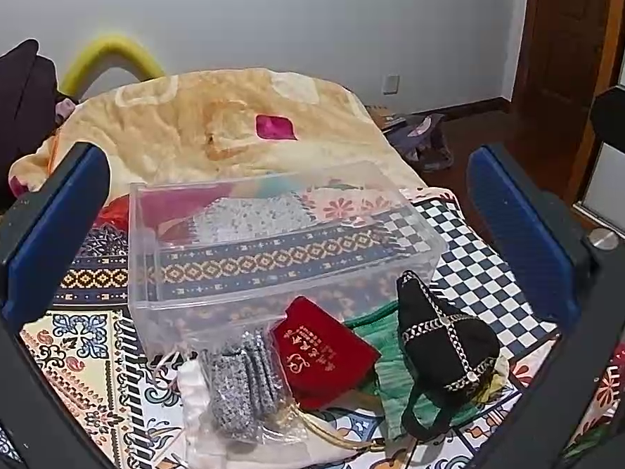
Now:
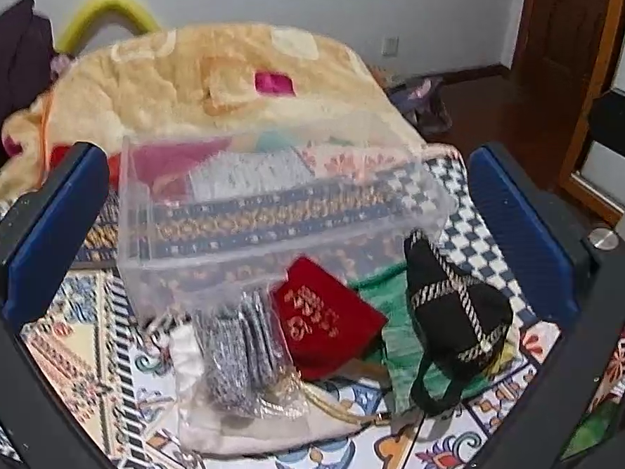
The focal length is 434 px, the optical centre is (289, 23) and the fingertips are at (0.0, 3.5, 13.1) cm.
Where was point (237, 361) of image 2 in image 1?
[241, 392]
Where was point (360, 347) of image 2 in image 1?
[355, 379]
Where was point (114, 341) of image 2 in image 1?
[124, 375]
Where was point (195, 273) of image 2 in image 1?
[200, 313]
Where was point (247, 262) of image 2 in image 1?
[249, 303]
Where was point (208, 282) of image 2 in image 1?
[213, 321]
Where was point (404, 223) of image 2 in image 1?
[399, 263]
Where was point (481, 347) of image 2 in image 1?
[468, 378]
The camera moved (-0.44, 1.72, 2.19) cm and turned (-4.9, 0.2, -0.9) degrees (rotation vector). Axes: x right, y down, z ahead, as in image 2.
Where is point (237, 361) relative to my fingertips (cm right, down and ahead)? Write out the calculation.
In image 1: (241, 392)
Lens distortion: too large to triangulate
Estimated depth: about 19.0 cm
Right of the camera: about -3.0 cm
Down from the camera: about 19.2 cm
From the fingertips = (right, down, depth) - fingertips = (-3.0, 19.2, 19.0) - (0.0, 3.5, 13.1) = (-3.0, 15.7, 5.9) cm
Between the fingers? no
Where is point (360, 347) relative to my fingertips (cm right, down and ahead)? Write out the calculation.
In image 1: (355, 379)
Lens distortion: too large to triangulate
Estimated depth: about 21.1 cm
Right of the camera: about 4.4 cm
Down from the camera: about 20.1 cm
From the fingertips = (right, down, depth) - fingertips = (4.4, 20.1, 21.1) - (0.0, 3.5, 13.1) = (4.4, 16.6, 8.0) cm
Between the fingers? no
